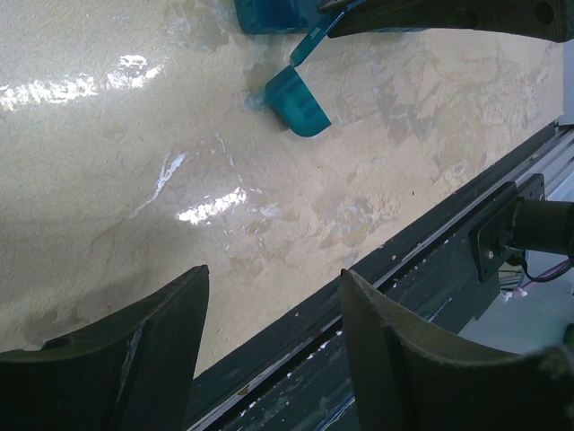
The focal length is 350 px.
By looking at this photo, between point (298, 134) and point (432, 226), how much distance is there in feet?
0.666

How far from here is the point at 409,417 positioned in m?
0.066

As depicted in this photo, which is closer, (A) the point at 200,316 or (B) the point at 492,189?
(A) the point at 200,316

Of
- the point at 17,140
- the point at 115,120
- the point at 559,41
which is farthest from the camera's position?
the point at 115,120

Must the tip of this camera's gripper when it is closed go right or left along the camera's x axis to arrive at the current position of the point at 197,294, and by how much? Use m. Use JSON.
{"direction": "left", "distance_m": 0.027}

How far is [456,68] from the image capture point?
1.130ft

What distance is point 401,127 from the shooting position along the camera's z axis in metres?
0.301

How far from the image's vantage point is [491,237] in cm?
40.2

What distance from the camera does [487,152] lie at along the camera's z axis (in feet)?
1.323

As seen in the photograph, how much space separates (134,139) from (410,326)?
152 millimetres

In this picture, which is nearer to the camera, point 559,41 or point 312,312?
point 559,41

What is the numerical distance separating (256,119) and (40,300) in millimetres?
144

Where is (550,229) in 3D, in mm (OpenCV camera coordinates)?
(294, 13, 395)

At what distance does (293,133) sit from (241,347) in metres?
0.143

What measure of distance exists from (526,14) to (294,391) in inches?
9.80

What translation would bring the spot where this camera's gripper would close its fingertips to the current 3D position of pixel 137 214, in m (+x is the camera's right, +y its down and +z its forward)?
(-0.070, -0.027, 0.028)

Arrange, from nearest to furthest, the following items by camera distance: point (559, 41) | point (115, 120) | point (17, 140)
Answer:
1. point (559, 41)
2. point (17, 140)
3. point (115, 120)

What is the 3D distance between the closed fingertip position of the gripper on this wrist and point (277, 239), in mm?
85

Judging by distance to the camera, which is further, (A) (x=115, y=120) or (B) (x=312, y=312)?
(B) (x=312, y=312)

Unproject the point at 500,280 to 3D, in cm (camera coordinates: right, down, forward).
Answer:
(26.4, 7.9, 44.1)

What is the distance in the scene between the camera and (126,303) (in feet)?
0.582

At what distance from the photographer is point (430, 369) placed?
0.056 metres

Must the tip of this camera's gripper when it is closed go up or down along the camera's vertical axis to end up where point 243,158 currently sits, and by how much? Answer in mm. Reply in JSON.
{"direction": "up", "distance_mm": 60}

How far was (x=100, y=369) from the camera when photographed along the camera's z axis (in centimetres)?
6.2

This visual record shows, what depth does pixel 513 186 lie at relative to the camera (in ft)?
1.472

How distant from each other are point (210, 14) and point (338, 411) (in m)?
0.292

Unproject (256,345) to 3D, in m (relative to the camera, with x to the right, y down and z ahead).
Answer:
(-0.024, 0.084, 0.232)
